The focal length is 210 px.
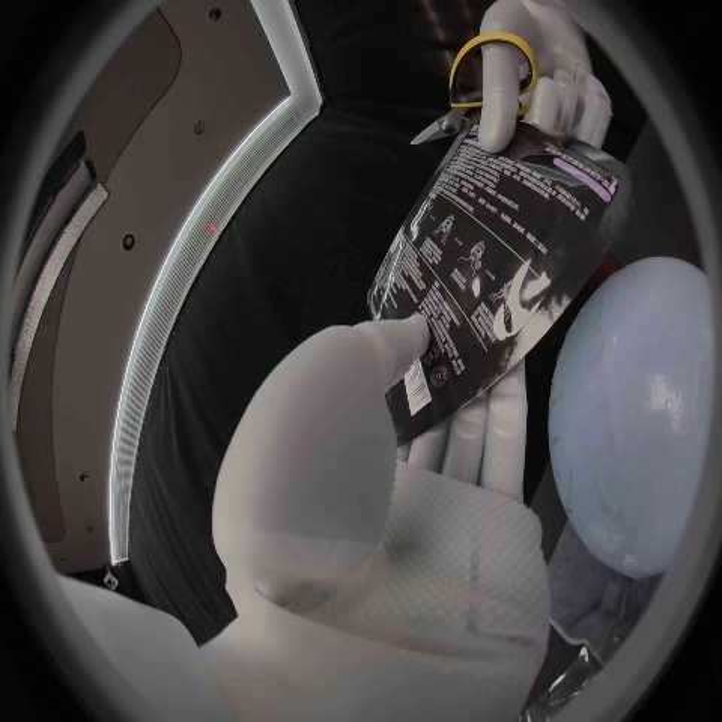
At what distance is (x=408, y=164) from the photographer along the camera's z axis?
2.559ft

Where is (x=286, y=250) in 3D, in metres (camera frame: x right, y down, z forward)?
(-0.347, -0.409, 0.845)

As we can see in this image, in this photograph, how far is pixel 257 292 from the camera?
0.841m

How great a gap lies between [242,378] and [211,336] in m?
0.324

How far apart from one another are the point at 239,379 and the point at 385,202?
2.857 ft

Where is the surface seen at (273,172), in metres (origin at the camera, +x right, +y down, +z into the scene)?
(-0.567, -0.965, 1.013)

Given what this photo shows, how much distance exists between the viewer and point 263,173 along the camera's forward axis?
1.034m

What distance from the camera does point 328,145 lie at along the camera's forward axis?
0.938 meters

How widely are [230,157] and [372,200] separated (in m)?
0.913

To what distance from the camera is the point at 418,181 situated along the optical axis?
0.750 m

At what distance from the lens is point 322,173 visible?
0.895 metres

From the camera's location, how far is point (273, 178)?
997 mm

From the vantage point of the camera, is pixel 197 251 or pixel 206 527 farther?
pixel 197 251

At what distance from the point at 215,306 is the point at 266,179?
71.3 cm

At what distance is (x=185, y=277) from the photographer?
94.2 cm

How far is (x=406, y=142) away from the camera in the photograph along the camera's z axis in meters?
0.808

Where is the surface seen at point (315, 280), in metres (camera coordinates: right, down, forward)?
(-0.189, -0.260, 0.776)

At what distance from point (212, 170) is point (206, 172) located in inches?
1.49

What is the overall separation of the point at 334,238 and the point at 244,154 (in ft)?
2.807
